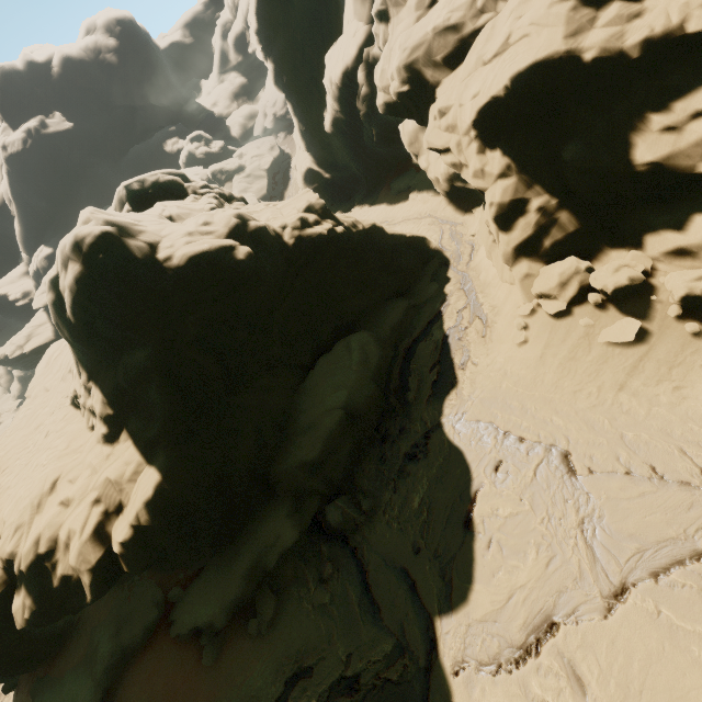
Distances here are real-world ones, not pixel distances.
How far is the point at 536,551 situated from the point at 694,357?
21.0 feet

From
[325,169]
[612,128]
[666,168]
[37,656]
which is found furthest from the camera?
[325,169]

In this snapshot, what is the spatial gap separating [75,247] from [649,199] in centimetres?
1672

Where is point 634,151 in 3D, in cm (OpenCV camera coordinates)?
(802, -563, 993)

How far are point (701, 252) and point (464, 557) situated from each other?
1035 centimetres

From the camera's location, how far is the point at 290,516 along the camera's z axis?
1229cm

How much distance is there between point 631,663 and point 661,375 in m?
6.53

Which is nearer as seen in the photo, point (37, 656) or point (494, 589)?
point (494, 589)

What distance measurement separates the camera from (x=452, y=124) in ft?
43.5

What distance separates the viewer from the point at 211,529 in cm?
1126

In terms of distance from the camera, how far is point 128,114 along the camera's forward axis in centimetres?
7050

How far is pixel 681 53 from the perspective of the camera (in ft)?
31.6

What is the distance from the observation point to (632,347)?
32.2ft

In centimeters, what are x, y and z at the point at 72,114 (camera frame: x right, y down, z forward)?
(-5323, -4525, 6719)

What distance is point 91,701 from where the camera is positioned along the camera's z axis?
11.7 metres

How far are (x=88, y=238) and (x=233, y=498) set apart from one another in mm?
9097

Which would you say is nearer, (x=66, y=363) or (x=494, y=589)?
(x=494, y=589)

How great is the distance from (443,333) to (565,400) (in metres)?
5.87

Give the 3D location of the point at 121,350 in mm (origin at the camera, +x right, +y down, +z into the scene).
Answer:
(-7529, -18, 11500)

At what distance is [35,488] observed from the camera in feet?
39.0

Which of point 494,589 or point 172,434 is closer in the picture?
point 494,589

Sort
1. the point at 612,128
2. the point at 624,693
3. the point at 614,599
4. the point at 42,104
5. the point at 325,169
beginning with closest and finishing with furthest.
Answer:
the point at 624,693 → the point at 614,599 → the point at 612,128 → the point at 325,169 → the point at 42,104

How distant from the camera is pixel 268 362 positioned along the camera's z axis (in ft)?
50.4
